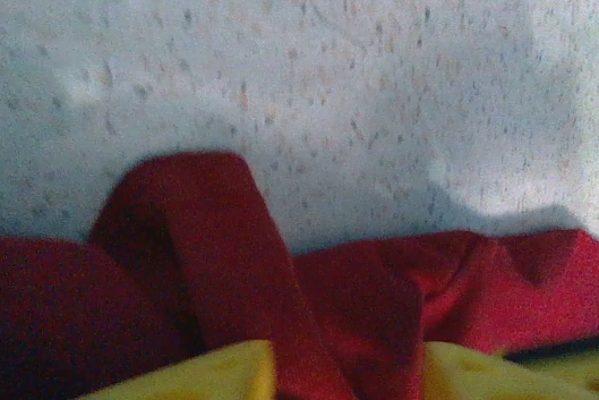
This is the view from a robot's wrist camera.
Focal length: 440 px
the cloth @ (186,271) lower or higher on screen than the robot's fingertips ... higher
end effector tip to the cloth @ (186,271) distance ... 45 mm
